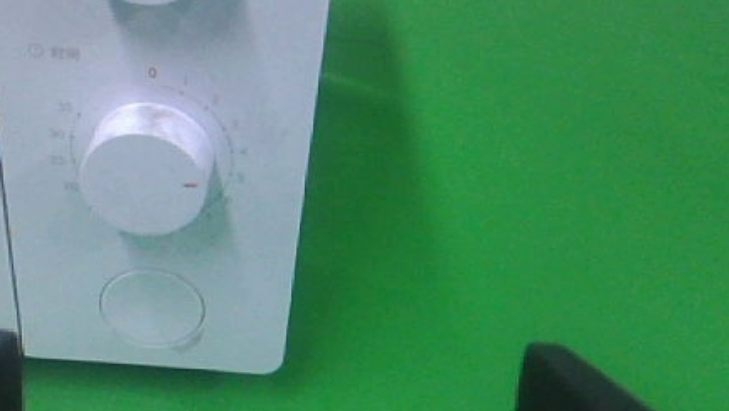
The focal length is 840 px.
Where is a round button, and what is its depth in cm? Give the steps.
Location: (152, 307)
Edge pixels: (101, 309), (204, 309)
Span in the image = 204 - 101 = 103 px
Real span: about 3.5 cm
Depth = focal length * real span / span in the image = 840 * 3.5 / 103 = 28.5 cm
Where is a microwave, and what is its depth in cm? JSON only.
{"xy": [32, 22], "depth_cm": 23.0}
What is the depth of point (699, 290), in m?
0.397
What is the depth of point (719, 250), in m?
0.426
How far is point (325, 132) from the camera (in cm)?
48.2
